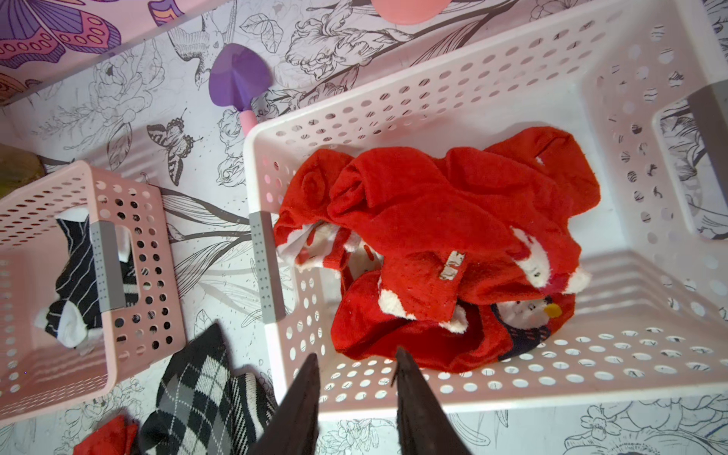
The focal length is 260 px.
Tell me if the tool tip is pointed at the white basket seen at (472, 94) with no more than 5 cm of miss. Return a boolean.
False
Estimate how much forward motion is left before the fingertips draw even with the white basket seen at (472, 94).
Around 17.6 cm.
